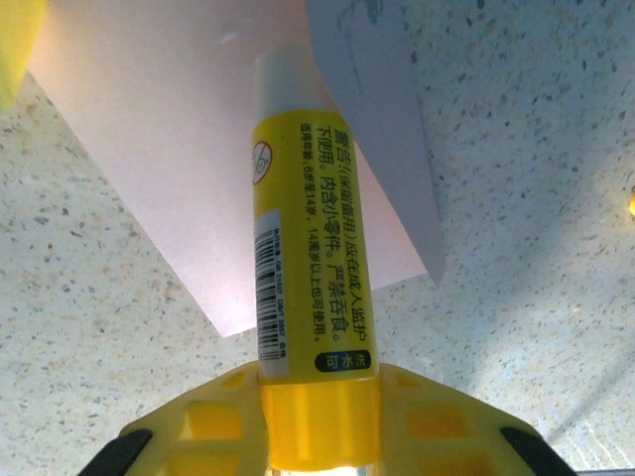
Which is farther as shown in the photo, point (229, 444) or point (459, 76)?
point (459, 76)

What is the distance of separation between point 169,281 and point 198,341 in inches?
1.60

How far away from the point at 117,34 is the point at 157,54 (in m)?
0.01

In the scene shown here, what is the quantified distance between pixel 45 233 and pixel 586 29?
0.676ft

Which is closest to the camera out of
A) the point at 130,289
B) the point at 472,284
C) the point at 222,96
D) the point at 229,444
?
the point at 229,444

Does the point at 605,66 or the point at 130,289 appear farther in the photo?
the point at 130,289

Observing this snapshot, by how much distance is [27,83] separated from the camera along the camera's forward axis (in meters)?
0.12

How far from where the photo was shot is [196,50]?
0.12 metres

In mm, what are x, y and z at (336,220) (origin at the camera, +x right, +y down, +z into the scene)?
(4, -5, 87)

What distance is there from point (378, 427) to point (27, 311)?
165mm

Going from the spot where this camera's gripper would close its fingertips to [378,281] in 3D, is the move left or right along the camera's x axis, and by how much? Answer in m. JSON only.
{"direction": "right", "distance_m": 0.027}

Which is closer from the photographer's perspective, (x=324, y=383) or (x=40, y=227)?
(x=324, y=383)

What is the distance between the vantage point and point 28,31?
94 millimetres

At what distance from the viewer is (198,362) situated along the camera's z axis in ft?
0.66

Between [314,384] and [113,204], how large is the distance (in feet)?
0.36

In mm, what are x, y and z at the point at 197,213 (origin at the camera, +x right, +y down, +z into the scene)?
(-46, -11, 149)

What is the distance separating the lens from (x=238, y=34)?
115 millimetres

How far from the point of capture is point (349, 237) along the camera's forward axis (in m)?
0.09

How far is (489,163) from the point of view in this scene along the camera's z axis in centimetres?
15.4

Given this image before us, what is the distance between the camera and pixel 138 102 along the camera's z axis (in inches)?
4.83

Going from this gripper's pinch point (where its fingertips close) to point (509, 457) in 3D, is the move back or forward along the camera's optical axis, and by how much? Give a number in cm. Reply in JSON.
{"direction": "back", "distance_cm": 3.6}

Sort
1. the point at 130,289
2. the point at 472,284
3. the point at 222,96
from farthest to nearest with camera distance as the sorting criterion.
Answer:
the point at 472,284, the point at 130,289, the point at 222,96

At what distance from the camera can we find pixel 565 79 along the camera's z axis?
0.452 ft

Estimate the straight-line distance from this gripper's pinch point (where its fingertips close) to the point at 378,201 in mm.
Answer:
84

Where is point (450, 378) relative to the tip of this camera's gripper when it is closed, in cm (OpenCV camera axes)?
(8.1, 5.0, 14.8)

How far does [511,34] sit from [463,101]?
0.02 m

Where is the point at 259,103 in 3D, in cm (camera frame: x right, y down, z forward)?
(-1.4, -3.3, 9.4)
